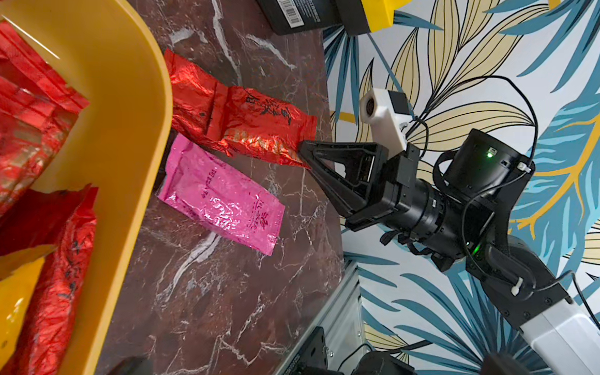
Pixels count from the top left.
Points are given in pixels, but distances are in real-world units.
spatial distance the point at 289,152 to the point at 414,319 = 53.8 cm.
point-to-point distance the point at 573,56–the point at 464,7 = 18.3 cm.
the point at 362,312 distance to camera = 76.5 cm.
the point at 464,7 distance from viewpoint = 56.8 cm.
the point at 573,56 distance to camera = 51.5 cm.
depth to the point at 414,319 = 71.6 cm.
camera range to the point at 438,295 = 68.4 cm.
